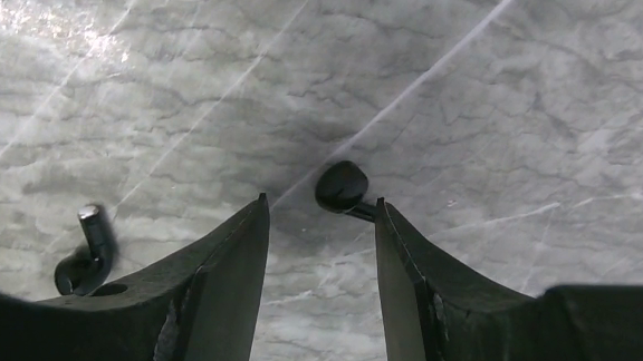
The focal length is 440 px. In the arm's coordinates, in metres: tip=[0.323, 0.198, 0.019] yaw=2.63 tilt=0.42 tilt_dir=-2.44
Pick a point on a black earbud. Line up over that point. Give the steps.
Black earbud: pixel (343, 185)
Spot straight below the gripper: (317, 202)
Offset right in the picture ~ 0.009 m
Offset up in the picture ~ 0.006 m
Picture right, in the arm's axes = (cos(yaw), sin(yaw)) = (cos(2.63), sin(2.63)) = (-0.872, 0.490)
Picture up, in the arm's axes = (-sin(yaw), cos(yaw)) = (-0.490, -0.872)
Move = offset right * picture right + offset up * picture up = 0.009 * (-0.872, 0.490) + 0.006 * (-0.490, -0.872) = (-0.011, -0.001) m
Goal = tip + move = (0.323, 0.198) + (-0.011, -0.001) = (0.312, 0.197) m
Length of the move = sqrt((-0.011)**2 + (-0.001)**2) = 0.011 m
Already lined up (within 0.02 m)? 0.011 < 0.02, so yes
